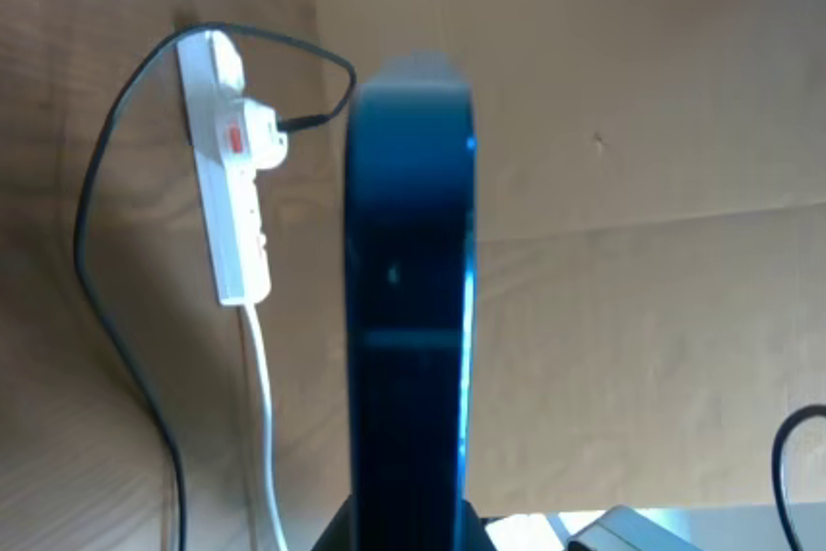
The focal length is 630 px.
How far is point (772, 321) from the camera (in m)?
0.851
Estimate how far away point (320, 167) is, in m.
0.827
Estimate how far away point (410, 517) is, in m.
0.062
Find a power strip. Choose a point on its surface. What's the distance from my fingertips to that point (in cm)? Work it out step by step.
Where the fingertips would meet: at (409, 532), depth ≈ 9.5 cm
Power strip: at (231, 123), depth ≈ 44.9 cm
Forward = object depth - fingertip depth = 44.9 - 9.5 = 35.4 cm
Right of the fingertips ≈ -13.1 cm
Down from the fingertips ≈ -16.7 cm
Distance = √(forward² + right² + down²) = √(35.4² + (-13.1)² + (-16.7)²) = 41.3 cm
